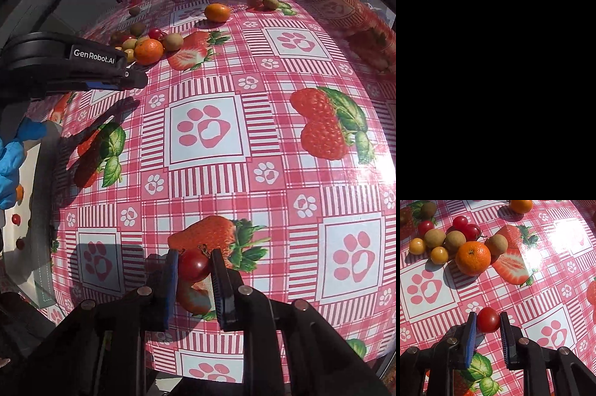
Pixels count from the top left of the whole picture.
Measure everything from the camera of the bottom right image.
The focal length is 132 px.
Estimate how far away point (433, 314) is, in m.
0.14
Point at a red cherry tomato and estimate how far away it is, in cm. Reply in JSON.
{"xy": [488, 319], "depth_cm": 11.2}
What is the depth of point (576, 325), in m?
0.15
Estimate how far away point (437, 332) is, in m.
0.14
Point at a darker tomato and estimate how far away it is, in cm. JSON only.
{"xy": [401, 217], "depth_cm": 15.2}
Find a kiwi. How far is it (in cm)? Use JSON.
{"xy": [428, 208], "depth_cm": 15.5}
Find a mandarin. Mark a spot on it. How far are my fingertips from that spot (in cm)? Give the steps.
Where the fingertips would meet: pixel (488, 316), depth ~ 13.1 cm
Mandarin: pixel (473, 258), depth ~ 13.0 cm
Forward = object depth - fingertip depth = 13.0 - 13.1 = -0.1 cm
Right of the fingertips ~ -1.5 cm
Down from the fingertips ~ -5.8 cm
Total distance = sqrt(forward**2 + right**2 + down**2) = sqrt((-0.1)**2 + (-1.5)**2 + (-5.8)**2) = 6.0 cm
